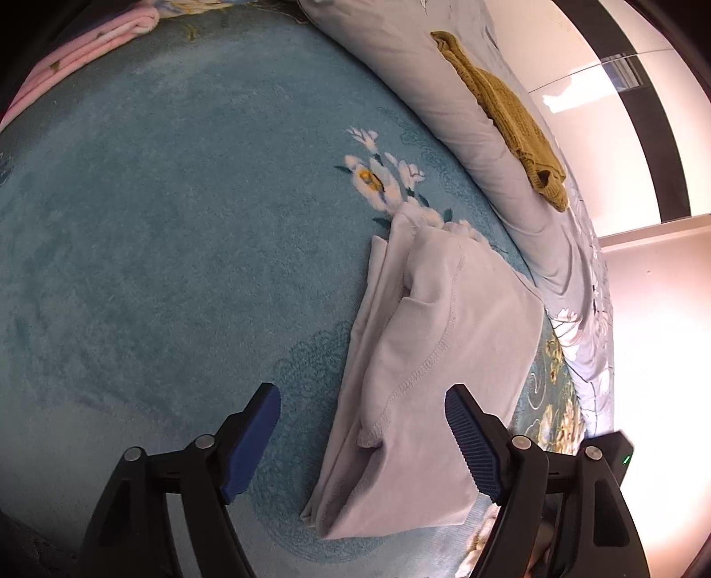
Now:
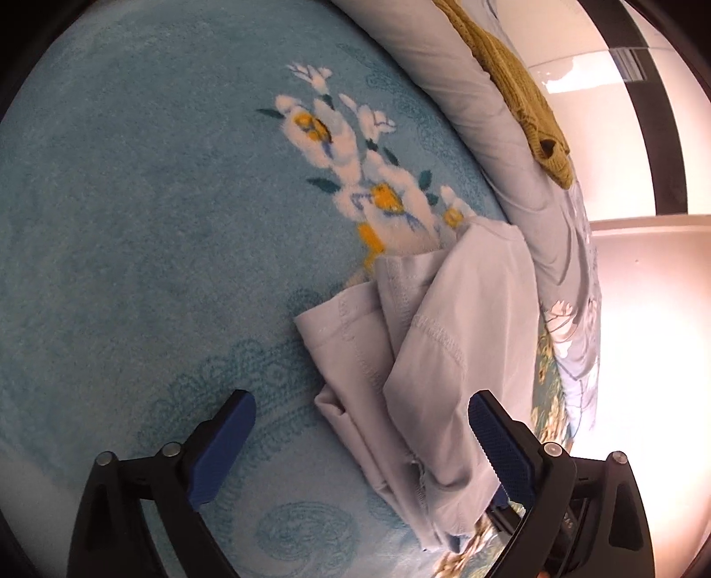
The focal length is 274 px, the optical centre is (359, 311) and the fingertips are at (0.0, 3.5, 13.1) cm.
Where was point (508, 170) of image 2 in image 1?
[511, 202]
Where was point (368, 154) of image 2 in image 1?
[408, 199]
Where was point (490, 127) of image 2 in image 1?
[494, 169]
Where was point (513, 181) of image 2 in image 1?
[515, 210]
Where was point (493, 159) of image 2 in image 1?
[498, 194]
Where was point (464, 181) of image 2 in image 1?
[477, 214]
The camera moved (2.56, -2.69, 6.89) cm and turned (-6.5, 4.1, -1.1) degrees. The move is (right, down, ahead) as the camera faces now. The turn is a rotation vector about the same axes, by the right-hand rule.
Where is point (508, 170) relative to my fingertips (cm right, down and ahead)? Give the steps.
Match in image 1: (511, 202)
Lens distortion: too large to triangulate
Depth by eye: about 23.4 cm
Right of the camera: about 16.0 cm
Down from the camera: about -15.1 cm
From the fingertips = (right, down, depth) - fingertips = (16.0, -15.1, 23.4) - (0.0, 3.5, 13.1) = (16.0, -18.6, 10.3) cm
Would closing now pinch that exact spot? no
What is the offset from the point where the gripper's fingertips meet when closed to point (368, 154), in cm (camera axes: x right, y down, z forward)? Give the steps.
Match in image 1: (408, 199)
Lens distortion: too large to triangulate
Depth by eye: about 16.0 cm
Right of the camera: about 0.6 cm
Down from the camera: about -10.4 cm
From the fingertips = (right, down, depth) - fingertips = (0.6, -10.4, 16.0) - (0.0, 3.5, 13.1) = (0.6, -13.9, 2.9) cm
Would closing now pinch that exact spot? no
